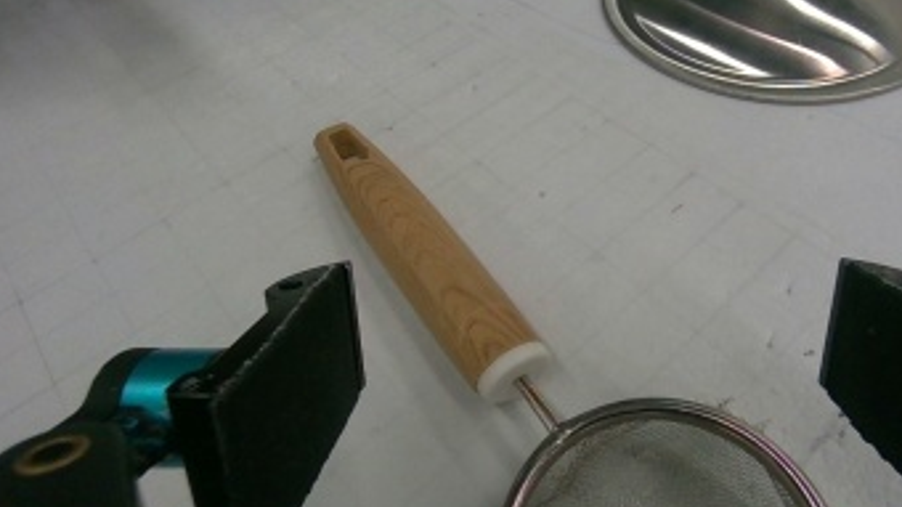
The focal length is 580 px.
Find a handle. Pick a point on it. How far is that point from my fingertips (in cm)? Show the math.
Where the fingertips would meet: pixel (575, 301), depth ≈ 11.2 cm
Handle: pixel (465, 309), depth ≈ 14.5 cm
Ahead = object depth − fingertip depth = 14.5 − 11.2 = 3.3 cm
Right of the fingertips ≈ -2.5 cm
Down from the fingertips ≈ 0.4 cm
Total distance = √(ahead² + right² + down²) = √(3.3² + (-2.5)² + 0.4²) = 4.2 cm
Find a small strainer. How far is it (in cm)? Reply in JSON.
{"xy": [656, 500], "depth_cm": 13.4}
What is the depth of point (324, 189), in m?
0.203
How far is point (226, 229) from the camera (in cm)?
19.5
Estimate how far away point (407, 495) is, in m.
0.139
